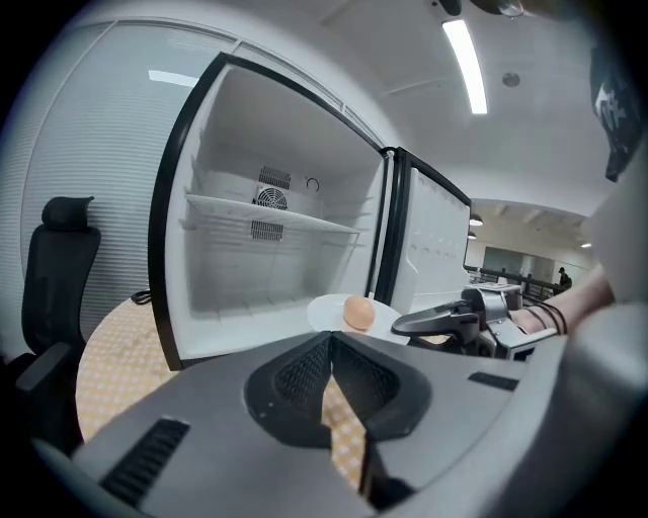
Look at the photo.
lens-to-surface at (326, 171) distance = 425 millimeters
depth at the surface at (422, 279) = 388 millimeters
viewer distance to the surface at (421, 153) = 2365 millimeters
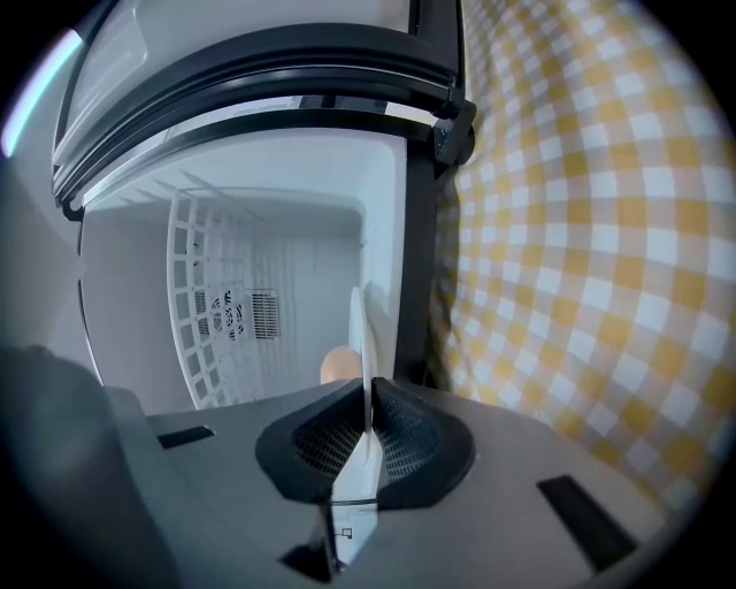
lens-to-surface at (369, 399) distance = 100 millimeters
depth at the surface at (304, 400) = 74 millimeters
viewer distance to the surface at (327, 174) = 135 millimeters
